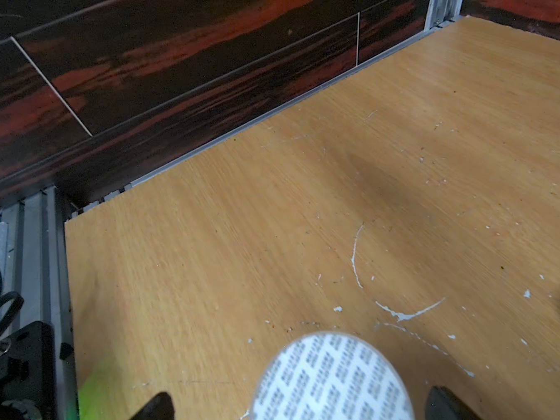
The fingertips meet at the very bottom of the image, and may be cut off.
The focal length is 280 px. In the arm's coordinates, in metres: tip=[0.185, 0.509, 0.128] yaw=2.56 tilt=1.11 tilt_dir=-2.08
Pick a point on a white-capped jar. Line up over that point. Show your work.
White-capped jar: at (332, 413)
Going straight down, the gripper lands at: (296, 405)
Error right in the image ≈ 0.012 m
Error up in the image ≈ -0.003 m
Image right, in the arm's axes = (cos(yaw), sin(yaw)) = (cos(2.56), sin(2.56)) = (-0.836, 0.549)
Image up, in the arm's axes = (-sin(yaw), cos(yaw)) = (-0.549, -0.836)
Move = error right · image right + error up · image up = 0.012 · (-0.836, 0.549) + (-0.003) · (-0.549, -0.836) = (-0.008, 0.009) m
New position = tip + move = (0.185, 0.509) + (-0.008, 0.009) = (0.177, 0.518) m
Length of the move = √((-0.008)² + 0.009²) = 0.012 m
Lined up to begin with (within 0.02 m)? 0.012 < 0.02, so yes
